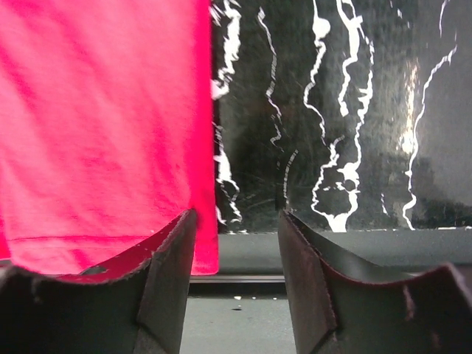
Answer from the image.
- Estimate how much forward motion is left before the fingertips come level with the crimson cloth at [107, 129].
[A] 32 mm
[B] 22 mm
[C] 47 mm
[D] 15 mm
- [A] 32 mm
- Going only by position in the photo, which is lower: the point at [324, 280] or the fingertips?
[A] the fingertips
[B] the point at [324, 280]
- [B] the point at [324, 280]
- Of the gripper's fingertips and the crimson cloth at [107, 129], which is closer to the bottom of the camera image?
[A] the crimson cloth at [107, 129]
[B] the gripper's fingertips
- [B] the gripper's fingertips
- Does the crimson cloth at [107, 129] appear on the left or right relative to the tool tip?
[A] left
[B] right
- [A] left
